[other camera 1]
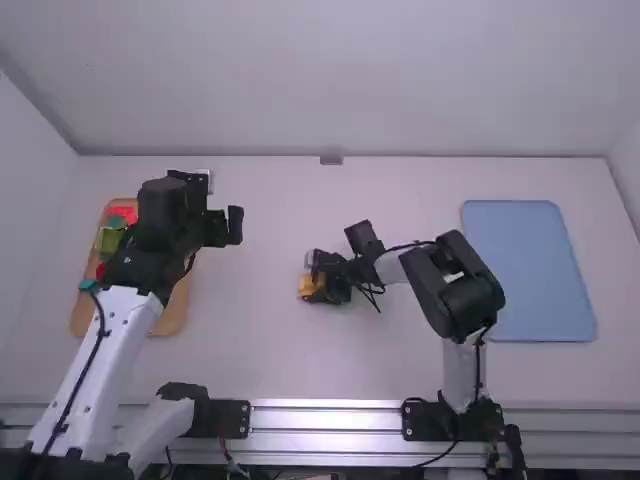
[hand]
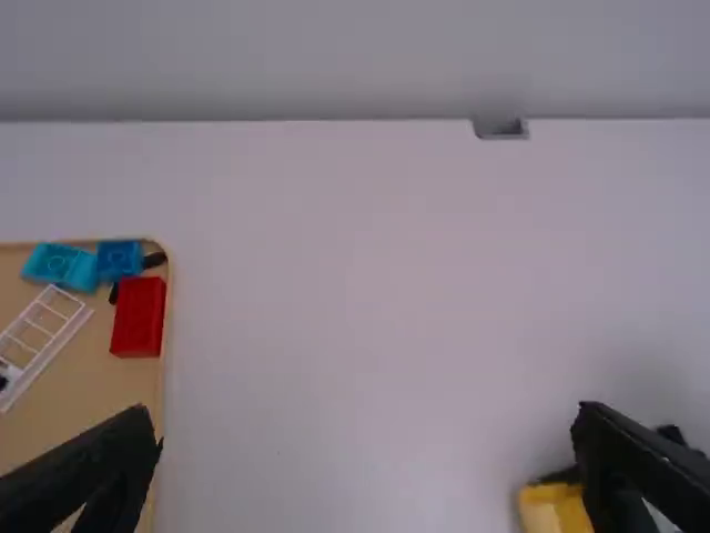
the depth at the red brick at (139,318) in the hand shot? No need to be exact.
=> 35 centimeters
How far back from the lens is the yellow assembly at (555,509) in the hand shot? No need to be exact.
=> 30 centimeters
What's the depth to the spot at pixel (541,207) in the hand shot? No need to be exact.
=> 46 centimeters
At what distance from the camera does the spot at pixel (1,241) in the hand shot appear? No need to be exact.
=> 39 centimeters
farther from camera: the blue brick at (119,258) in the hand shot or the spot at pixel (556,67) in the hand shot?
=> the spot at pixel (556,67) in the hand shot
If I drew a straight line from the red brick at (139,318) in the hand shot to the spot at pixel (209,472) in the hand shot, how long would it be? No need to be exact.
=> 13 centimeters
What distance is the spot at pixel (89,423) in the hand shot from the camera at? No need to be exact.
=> 33 centimeters
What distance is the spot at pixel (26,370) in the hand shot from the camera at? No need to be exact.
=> 33 centimeters
